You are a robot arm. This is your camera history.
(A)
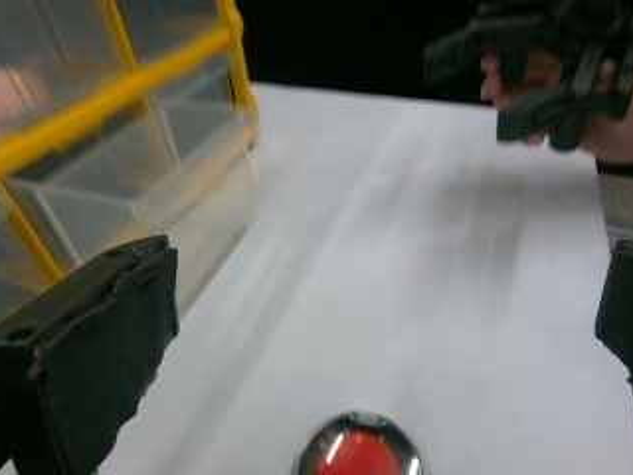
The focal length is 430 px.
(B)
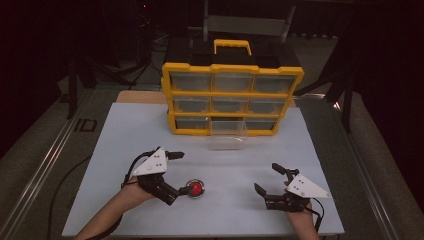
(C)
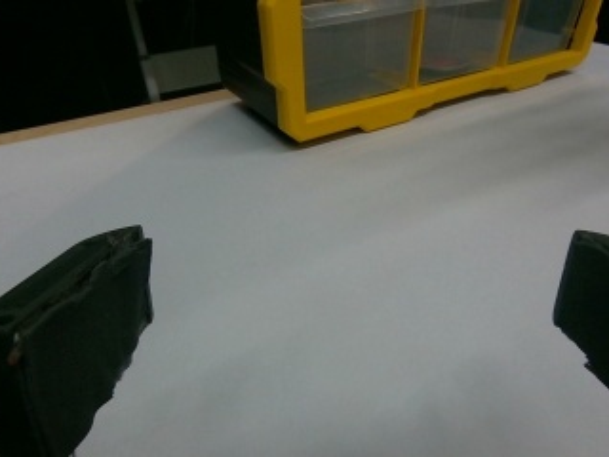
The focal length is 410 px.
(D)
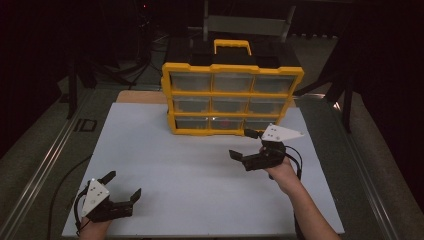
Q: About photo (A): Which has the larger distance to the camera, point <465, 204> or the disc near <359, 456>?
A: point <465, 204>
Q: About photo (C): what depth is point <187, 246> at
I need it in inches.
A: 9.5
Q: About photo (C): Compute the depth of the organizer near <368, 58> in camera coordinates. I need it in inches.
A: 13.4
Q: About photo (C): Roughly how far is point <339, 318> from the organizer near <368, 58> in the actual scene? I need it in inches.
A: 9.4
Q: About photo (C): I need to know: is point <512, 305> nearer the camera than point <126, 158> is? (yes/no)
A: yes
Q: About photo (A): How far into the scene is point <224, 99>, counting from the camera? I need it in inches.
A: 16.4
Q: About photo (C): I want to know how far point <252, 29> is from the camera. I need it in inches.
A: 12.4
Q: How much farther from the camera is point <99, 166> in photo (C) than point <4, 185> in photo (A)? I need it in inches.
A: 3.4
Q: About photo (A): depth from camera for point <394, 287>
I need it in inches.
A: 11.9
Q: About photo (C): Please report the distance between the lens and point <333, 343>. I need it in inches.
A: 7.2
